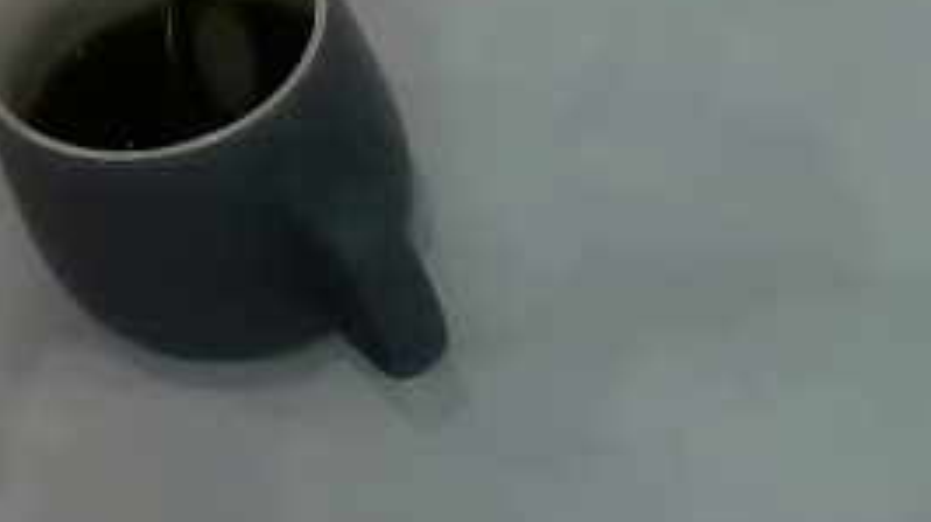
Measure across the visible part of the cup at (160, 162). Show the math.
Actual size ≈ 9.1 cm
Edges: (17, 196), (392, 109)
Size in the image = √((392 − 17)² + (196 − 109)²) = 385 px
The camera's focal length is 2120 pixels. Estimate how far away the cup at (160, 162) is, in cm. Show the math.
Depth = focal length × actual size ÷ size in the image = 2120 × 9.1 ÷ 385 = 50.1 cm
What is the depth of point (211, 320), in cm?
52.6
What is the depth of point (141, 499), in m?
0.526
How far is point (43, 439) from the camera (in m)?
0.534
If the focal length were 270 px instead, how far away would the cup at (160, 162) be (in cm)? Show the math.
Depth = focal length × actual size ÷ size in the image = 270 × 9.1 ÷ 385 = 6.4 cm
